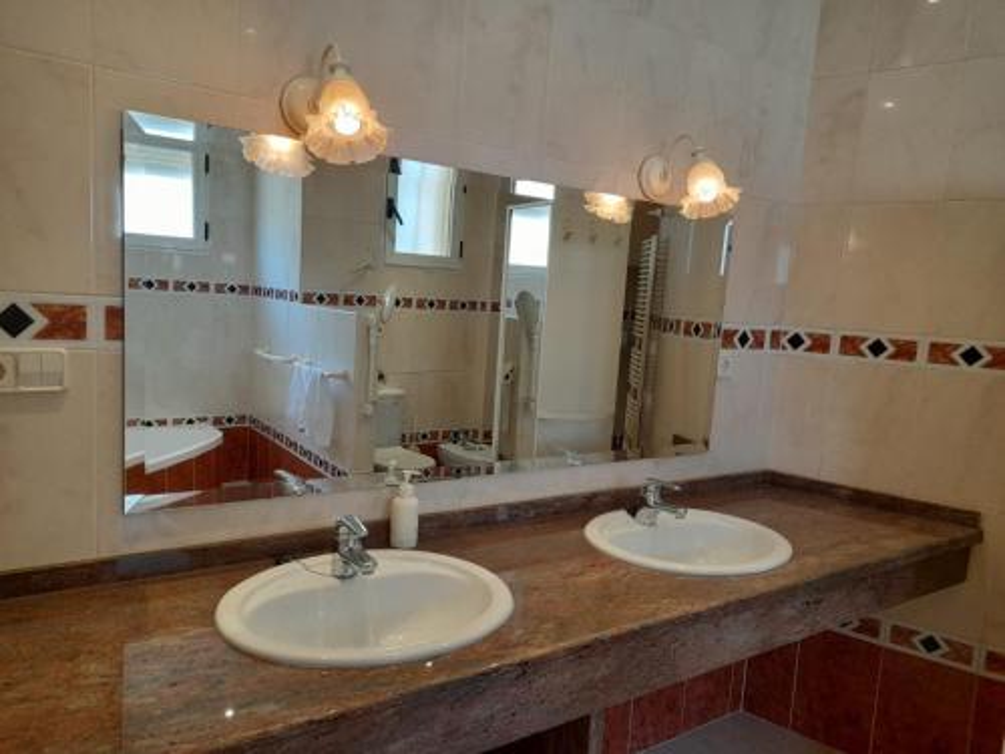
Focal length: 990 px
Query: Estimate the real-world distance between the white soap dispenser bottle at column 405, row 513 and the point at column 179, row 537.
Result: Close to 0.45 m.
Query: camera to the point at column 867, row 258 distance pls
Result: 2.69 m, roughly.
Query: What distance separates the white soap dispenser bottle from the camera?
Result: 2.07 m, roughly.
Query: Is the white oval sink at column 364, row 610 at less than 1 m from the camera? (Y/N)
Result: N
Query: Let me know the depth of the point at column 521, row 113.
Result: 2.23 m or so.
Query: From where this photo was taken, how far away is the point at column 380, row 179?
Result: 2.05 m.
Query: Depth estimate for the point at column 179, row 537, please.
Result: Somewhere near 1.89 m.
